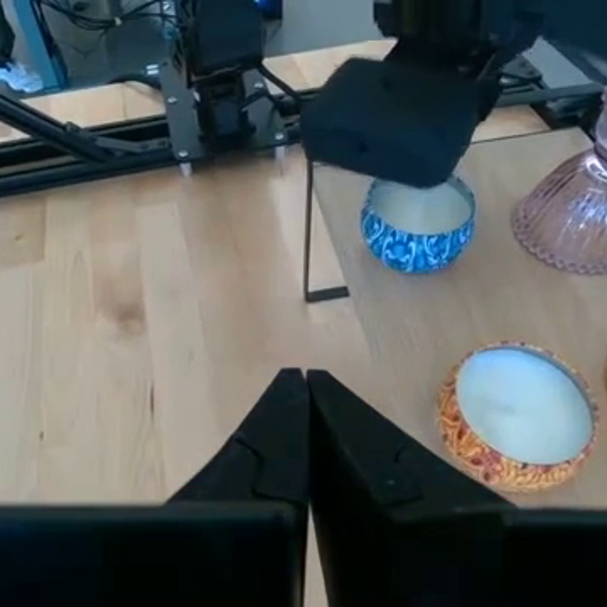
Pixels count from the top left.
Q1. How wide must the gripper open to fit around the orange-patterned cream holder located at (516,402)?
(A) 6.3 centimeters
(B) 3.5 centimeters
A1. A

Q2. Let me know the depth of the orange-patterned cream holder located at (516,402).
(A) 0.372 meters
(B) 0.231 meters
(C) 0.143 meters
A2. B

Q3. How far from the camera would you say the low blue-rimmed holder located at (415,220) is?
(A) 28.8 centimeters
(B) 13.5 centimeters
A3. A

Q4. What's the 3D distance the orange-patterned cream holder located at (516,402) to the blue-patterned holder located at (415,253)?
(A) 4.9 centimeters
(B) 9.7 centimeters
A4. B

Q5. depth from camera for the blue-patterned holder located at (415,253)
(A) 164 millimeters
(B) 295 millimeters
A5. B

